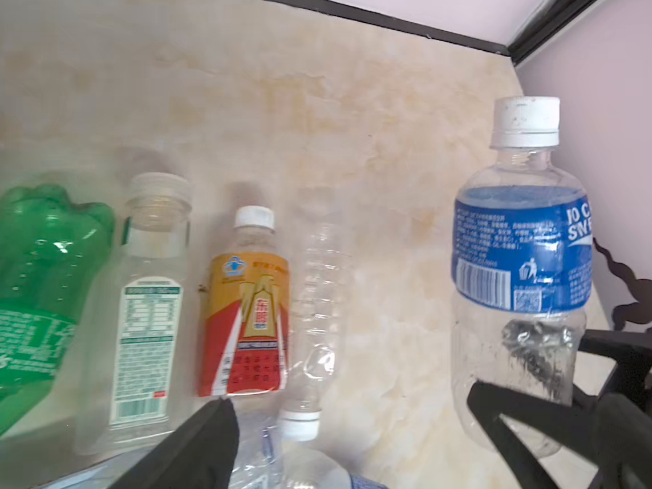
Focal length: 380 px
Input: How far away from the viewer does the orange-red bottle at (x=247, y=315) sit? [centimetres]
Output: Roughly 29.3 centimetres.
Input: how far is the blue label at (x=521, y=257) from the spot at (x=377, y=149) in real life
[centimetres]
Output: Roughly 32.0 centimetres.
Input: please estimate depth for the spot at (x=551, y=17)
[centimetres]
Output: Roughly 59.8 centimetres.
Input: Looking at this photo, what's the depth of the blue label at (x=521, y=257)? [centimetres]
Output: Roughly 15.2 centimetres.
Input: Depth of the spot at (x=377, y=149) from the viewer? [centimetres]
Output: Roughly 45.0 centimetres.
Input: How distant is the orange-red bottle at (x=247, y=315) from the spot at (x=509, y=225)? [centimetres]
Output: Roughly 19.8 centimetres.
